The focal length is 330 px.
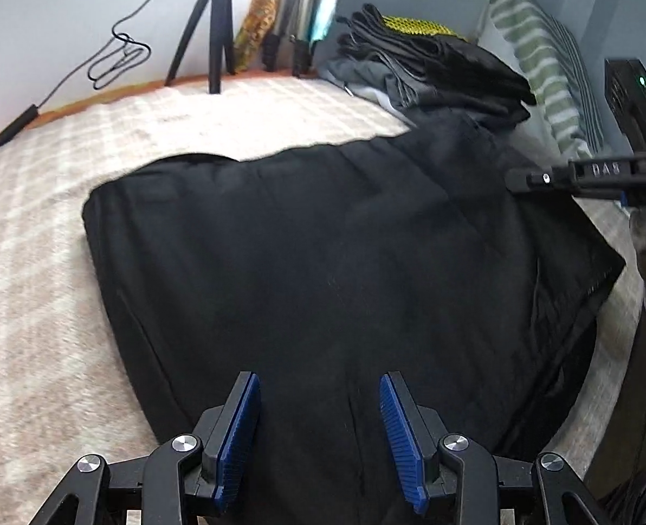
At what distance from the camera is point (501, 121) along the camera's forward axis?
37.2 cm

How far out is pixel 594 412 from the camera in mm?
152

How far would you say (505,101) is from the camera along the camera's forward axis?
38.4cm

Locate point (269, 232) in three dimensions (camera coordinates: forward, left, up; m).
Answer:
(0.169, 0.027, 0.016)

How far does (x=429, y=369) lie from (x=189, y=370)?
9.9 centimetres

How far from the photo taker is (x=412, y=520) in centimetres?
8.8

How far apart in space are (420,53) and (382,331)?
0.375m

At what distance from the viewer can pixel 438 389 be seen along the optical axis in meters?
0.128

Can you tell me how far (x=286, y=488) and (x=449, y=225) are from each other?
170 mm

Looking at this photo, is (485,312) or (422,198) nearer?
(485,312)

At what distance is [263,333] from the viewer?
0.438 ft

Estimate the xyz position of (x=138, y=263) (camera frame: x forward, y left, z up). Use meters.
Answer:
(0.141, 0.087, 0.001)

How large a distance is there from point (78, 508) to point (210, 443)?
0.129 ft

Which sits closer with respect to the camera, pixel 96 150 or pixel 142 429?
pixel 142 429

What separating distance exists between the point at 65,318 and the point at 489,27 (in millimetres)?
962

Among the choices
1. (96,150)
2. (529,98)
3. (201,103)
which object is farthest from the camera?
(529,98)

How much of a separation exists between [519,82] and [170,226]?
0.514m

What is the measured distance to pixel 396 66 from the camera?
37.0 centimetres

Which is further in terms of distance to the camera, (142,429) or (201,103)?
(201,103)

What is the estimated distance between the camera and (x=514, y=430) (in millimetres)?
115

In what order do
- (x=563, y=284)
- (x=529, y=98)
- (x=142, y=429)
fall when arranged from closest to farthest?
(x=142, y=429), (x=563, y=284), (x=529, y=98)

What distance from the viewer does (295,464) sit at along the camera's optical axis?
0.326 ft

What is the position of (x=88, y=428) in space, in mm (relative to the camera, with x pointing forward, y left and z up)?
(101, 98, -66)
